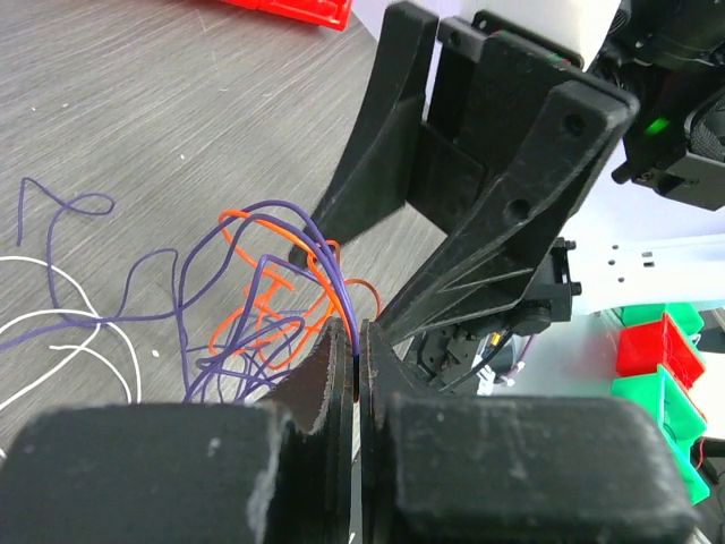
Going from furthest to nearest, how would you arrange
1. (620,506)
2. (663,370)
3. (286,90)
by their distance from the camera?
1. (663,370)
2. (286,90)
3. (620,506)

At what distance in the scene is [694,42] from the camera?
18.3 centimetres

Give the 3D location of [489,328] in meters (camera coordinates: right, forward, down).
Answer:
(0.141, 0.496, 0.060)

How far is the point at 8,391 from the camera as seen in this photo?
268mm

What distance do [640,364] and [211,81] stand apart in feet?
2.45

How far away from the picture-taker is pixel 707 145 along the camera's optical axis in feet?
0.72

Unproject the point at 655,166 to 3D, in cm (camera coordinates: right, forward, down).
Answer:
(15.7, 23.7, -5.8)

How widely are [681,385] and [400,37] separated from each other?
79.2 centimetres

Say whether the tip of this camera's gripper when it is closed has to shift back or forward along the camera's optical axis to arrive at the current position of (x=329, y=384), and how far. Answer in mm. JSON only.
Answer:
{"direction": "back", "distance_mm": 63}

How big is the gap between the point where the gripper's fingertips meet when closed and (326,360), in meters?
0.05

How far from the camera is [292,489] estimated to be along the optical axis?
0.04 m

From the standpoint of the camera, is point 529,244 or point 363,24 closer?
point 529,244

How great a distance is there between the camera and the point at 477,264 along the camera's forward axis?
0.609 ft

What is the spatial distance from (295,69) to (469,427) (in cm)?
54.0

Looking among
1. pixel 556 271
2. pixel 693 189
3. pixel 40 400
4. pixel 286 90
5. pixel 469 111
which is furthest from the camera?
pixel 286 90

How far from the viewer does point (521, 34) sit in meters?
0.16

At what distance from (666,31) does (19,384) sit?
0.39m

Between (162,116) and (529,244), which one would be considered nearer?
(529,244)

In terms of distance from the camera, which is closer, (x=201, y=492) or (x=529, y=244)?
(x=201, y=492)

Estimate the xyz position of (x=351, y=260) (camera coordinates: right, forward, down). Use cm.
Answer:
(-1.2, 46.6, -1.5)

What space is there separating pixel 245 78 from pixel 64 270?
26.5 cm

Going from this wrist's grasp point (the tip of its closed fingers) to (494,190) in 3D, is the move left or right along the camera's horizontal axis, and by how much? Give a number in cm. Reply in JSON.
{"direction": "right", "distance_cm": 5.1}

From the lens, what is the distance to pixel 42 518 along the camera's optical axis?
0.03m

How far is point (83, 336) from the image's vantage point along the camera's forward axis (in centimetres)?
30.1

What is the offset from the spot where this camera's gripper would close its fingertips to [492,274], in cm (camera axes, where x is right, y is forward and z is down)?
(5.8, 4.0, -1.8)

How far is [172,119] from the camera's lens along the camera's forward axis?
0.39m
